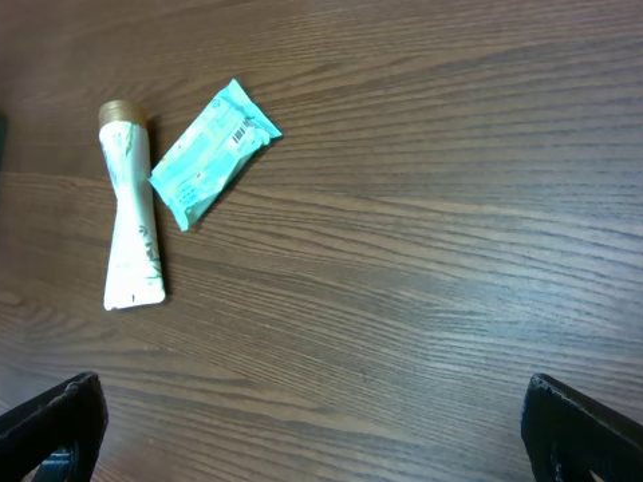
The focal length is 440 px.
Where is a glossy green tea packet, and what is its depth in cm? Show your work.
Pixel: (232, 129)
Edge pixels: (163, 200), (256, 107)
Size in pixels = √((256 − 163)² + (200 − 107)²) = 132 px
Actual size ≈ 12.4 cm
Distance = focal length × actual size ÷ size in pixels = 440 × 12.4 ÷ 132 = 41.3 cm
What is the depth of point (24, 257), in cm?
56.0
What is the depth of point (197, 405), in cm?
37.9
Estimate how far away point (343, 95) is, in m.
0.37
